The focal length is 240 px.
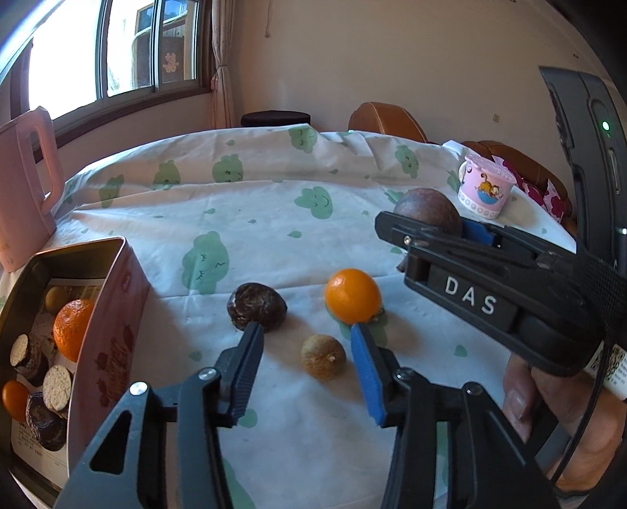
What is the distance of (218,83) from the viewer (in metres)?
1.56

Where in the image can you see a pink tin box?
[98,340]

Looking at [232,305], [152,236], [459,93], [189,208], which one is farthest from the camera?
[459,93]

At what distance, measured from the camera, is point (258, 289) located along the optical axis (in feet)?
0.49

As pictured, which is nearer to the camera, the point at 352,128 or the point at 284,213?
the point at 284,213

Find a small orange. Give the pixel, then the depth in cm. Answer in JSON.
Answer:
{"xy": [352, 295], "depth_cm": 14.8}

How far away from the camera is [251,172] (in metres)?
0.30

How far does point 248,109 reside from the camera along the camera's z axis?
80.10 inches

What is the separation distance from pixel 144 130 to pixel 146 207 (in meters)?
1.40

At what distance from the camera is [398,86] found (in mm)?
1719

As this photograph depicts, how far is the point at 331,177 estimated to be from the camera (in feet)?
1.06

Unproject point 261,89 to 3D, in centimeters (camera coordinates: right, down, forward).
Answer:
(-45.4, -179.5, 188.3)

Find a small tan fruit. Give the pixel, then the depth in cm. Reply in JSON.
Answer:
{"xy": [323, 355], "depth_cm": 12.1}

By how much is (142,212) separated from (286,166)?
0.662 ft

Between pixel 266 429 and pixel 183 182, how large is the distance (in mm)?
313

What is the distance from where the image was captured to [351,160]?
0.33 metres

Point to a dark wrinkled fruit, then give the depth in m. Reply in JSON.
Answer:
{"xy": [256, 306], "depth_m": 0.140}

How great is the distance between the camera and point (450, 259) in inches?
2.83

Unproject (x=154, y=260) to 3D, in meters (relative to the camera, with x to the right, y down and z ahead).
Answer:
(-0.141, -0.007, 0.190)

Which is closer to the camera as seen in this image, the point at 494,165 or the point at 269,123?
the point at 494,165

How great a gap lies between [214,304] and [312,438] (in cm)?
11.3
